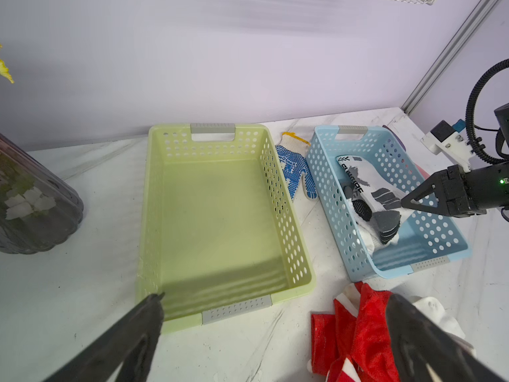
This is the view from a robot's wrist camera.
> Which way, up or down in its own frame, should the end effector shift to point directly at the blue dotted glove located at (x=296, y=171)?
down
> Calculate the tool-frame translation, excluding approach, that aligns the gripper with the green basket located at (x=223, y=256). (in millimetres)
86 millimetres to the left, then 177 millimetres down
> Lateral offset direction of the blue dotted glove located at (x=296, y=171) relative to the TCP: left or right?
right
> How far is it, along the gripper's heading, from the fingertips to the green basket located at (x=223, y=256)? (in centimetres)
around 20.6 centimetres
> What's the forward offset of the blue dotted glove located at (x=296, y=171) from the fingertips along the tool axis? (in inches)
around 15.3 inches
